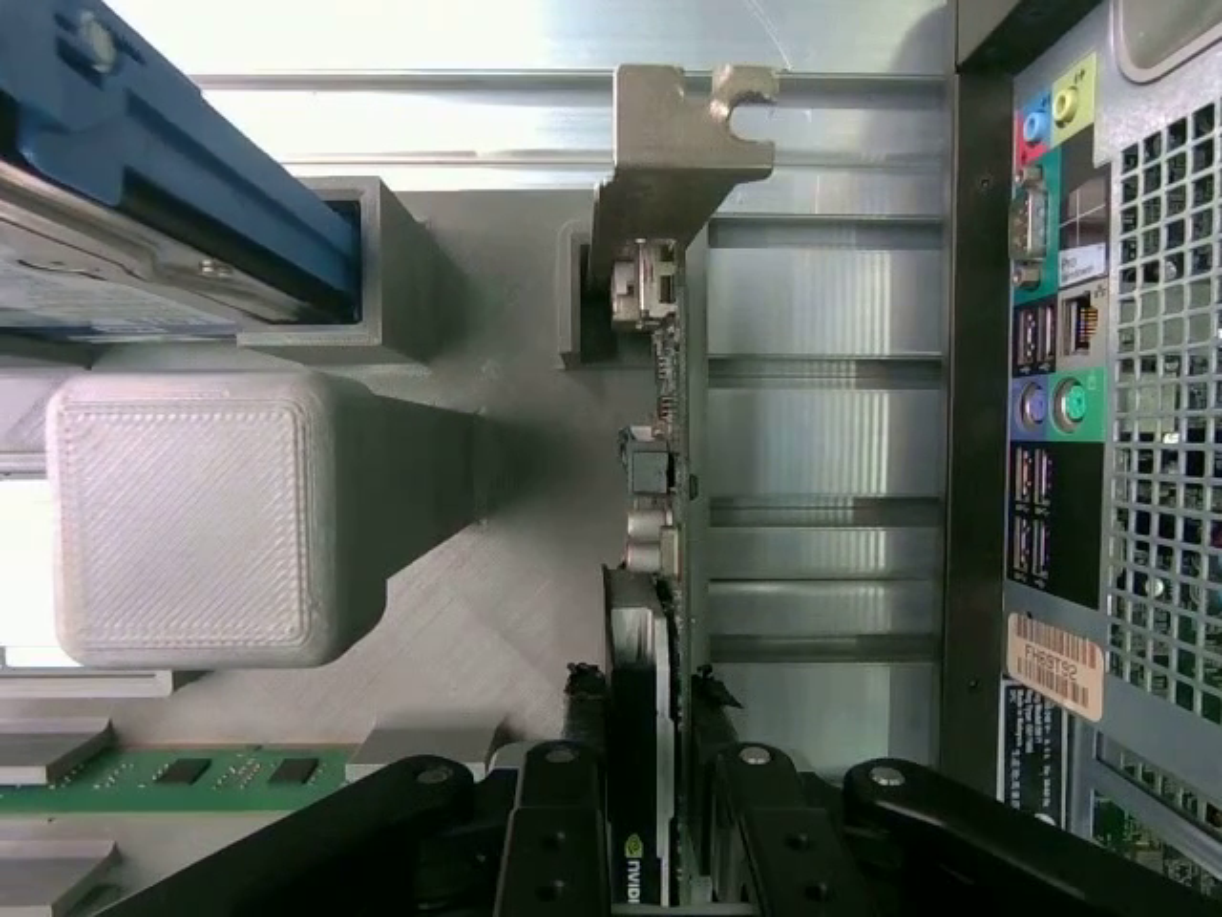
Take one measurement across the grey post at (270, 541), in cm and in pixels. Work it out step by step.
Actual span ≈ 2.8 cm
Endpoints: (267, 371), (273, 668)
Span in pixels = √((273 - 267)² + (668 - 371)²) = 297 px
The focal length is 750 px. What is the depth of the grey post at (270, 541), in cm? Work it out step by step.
Distance from the camera = focal length × actual span / span in pixels = 750 × 2.8 / 297 = 7.1 cm
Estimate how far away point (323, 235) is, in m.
0.15
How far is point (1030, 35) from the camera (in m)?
0.18
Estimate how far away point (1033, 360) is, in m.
0.19
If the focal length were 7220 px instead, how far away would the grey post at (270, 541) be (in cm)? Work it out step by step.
Distance from the camera = focal length × actual span / span in pixels = 7220 × 2.8 / 297 = 68.1 cm
